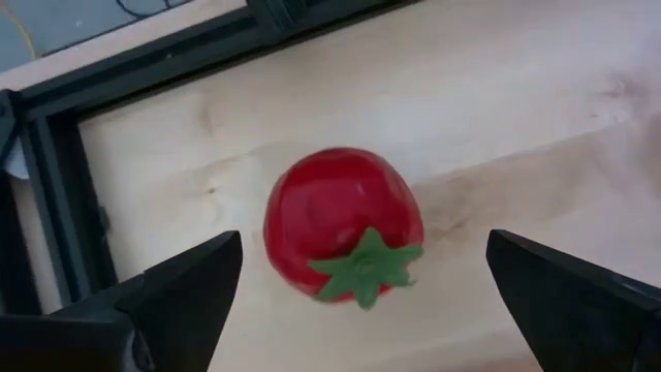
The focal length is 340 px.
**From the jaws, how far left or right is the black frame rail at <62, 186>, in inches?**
Left 6.5in

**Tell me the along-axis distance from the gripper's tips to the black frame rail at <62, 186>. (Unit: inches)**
3.2in

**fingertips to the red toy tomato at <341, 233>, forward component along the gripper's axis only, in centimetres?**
1.4cm

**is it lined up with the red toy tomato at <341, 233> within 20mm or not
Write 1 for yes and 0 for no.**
1

